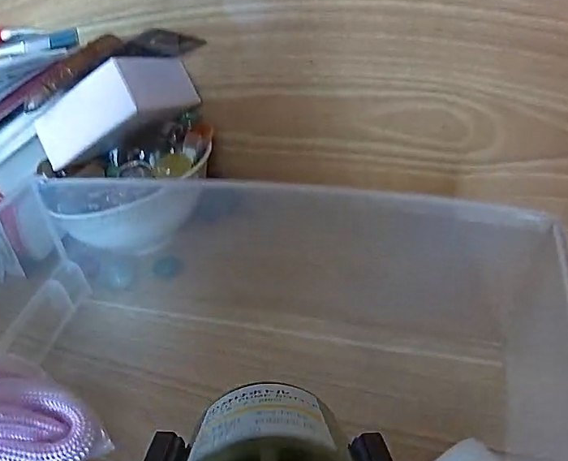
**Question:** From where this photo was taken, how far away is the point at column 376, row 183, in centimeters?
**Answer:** Around 30.6 centimeters.

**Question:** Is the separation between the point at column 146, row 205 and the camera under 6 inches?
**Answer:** no

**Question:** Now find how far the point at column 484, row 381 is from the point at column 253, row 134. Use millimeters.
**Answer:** Best guess: 201 millimeters.

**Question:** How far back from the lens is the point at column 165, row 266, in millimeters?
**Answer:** Maybe 258 millimeters.

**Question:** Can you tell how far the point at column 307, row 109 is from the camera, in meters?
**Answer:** Depth: 0.296 meters.

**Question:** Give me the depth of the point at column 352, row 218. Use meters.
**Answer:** 0.199 meters or so.

